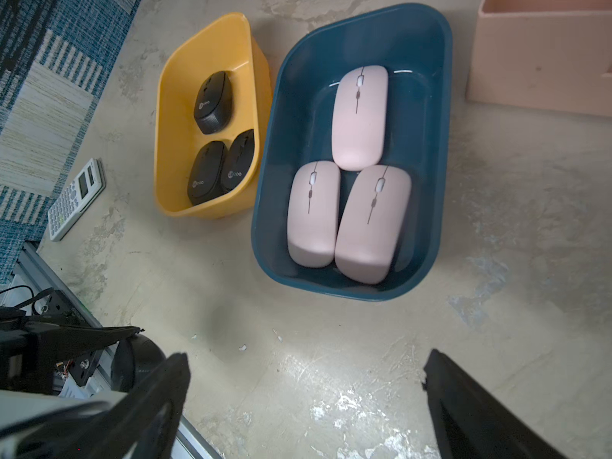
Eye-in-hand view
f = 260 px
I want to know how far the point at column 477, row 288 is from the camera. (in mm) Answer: About 223 mm.
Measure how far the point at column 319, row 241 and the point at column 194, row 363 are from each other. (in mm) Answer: About 229 mm.
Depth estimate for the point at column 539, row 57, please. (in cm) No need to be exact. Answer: About 18 cm.
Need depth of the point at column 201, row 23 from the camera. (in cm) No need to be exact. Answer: About 48 cm.
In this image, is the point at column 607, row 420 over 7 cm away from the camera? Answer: Yes.
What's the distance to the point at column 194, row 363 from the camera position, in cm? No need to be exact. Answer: About 33 cm.
